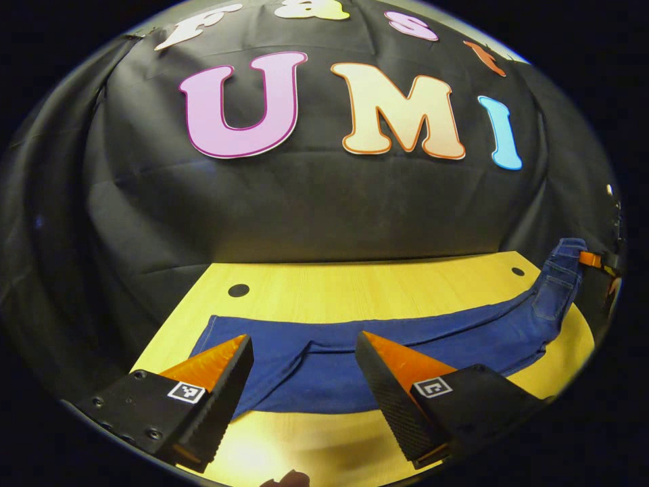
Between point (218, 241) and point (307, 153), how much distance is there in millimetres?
363

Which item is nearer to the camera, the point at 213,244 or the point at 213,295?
the point at 213,295

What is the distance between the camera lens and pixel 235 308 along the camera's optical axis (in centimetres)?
42.9

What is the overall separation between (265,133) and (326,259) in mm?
400

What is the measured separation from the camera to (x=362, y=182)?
1.596 ft

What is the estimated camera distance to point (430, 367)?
8.6 cm

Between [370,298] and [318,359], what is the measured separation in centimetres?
20.9

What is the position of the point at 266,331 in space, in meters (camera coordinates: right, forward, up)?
(-0.104, 0.359, -0.186)

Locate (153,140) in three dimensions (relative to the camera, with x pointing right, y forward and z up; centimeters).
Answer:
(-44.4, 37.9, 32.2)

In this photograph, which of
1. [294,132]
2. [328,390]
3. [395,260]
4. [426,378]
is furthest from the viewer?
[395,260]

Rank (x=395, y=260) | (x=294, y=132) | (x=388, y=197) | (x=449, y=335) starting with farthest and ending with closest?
(x=395, y=260) > (x=388, y=197) > (x=294, y=132) > (x=449, y=335)

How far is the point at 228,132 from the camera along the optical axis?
40.0cm

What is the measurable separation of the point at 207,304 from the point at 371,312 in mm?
375

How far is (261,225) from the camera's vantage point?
53.7 cm

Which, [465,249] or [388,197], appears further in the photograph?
[465,249]

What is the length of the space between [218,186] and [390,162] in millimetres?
424

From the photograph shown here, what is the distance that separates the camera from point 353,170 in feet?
1.543

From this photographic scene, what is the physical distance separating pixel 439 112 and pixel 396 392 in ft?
2.077

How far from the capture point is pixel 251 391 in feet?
0.760

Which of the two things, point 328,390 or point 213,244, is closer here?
point 328,390

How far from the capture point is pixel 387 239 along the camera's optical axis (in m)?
0.576

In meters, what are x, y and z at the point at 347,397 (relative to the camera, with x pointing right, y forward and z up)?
(0.039, 0.225, -0.238)

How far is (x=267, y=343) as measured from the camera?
1.080 ft
